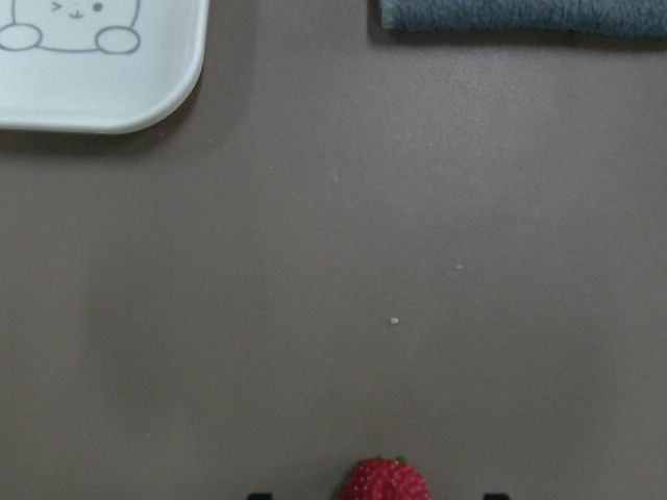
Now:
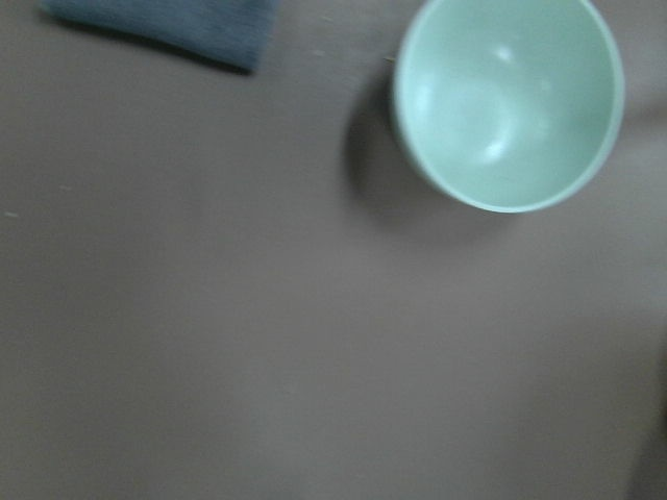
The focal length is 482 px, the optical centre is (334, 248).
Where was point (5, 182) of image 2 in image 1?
[353, 274]
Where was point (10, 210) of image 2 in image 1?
[366, 314]
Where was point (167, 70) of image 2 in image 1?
[539, 71]
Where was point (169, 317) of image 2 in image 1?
[625, 448]
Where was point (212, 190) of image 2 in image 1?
[643, 231]
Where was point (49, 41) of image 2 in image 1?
[377, 69]
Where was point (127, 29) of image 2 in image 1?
[488, 23]
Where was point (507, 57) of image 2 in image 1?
out of view
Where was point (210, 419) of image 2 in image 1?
out of view
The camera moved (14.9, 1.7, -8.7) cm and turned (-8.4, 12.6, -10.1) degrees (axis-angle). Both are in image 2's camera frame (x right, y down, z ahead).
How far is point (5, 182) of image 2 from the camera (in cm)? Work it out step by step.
In image 1: (353, 274)
Lens distortion: small
Corrected for the turn = (353, 274) rotated by (8.4, -12.6, 10.1) degrees = (248, 197)
Disparity in x = 248 − 5 = 243 px
Pixels from centre = 248 − 334 = -86 px
Depth = (focal length × move right − pixels from centre × move ahead) ÷ disparity = (482 × 14.9 − (-86) × (-8.7)) ÷ 243 = (7181.8 − 748.2) ÷ 243 = 6433.6 ÷ 243 = 26.5 cm
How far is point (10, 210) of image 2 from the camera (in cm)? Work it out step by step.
In image 1: (366, 314)
Lens distortion: small
Corrected for the turn = (366, 314) rotated by (8.4, -12.6, 10.1) degrees = (254, 239)
Disparity in x = 254 − 10 = 244 px
Pixels from centre = 254 − 334 = -80 px
Depth = (focal length × move right − pixels from centre × move ahead) ÷ disparity = (482 × 14.9 − (-80) × (-8.7)) ÷ 244 = (7181.8 − 696) ÷ 244 = 6485.8 ÷ 244 = 26.6 cm
